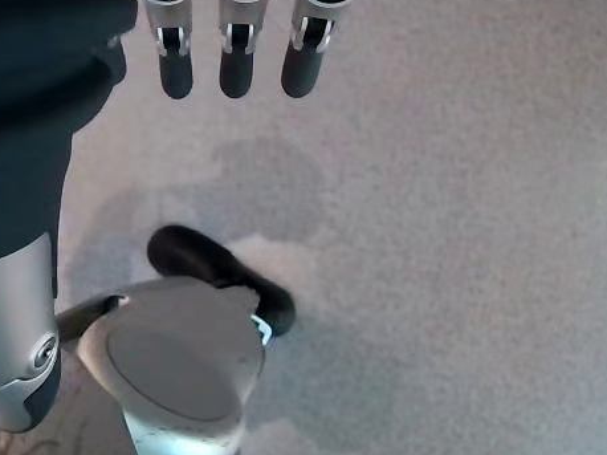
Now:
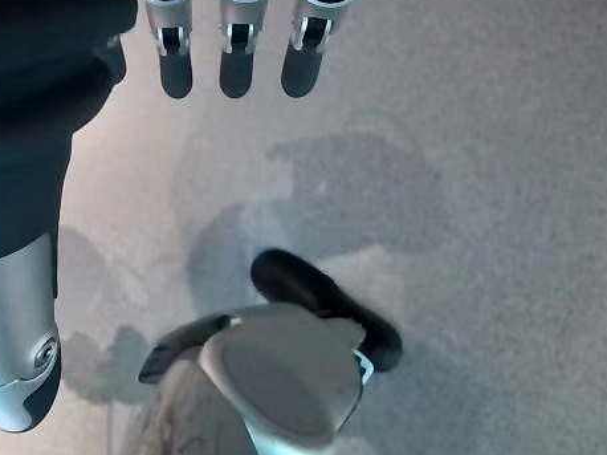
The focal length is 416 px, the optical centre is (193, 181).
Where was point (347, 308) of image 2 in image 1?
[242, 276]
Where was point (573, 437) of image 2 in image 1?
[448, 383]
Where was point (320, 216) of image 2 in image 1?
[217, 188]
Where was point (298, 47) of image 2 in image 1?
on the gripper
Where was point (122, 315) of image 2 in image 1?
hidden
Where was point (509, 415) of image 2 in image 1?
[392, 368]
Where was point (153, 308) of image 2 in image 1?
hidden
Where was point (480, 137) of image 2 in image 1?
[361, 106]
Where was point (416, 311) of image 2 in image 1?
[308, 275]
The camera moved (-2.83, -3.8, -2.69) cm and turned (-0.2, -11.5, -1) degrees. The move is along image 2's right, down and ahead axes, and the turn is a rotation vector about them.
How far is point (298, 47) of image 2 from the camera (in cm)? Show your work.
In image 1: it moves with the camera, so can't triangulate
Depth by eye ≈ 17.1 cm
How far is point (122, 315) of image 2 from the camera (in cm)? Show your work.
In image 1: hidden, so can't triangulate
Depth by eye ≈ 63.1 cm
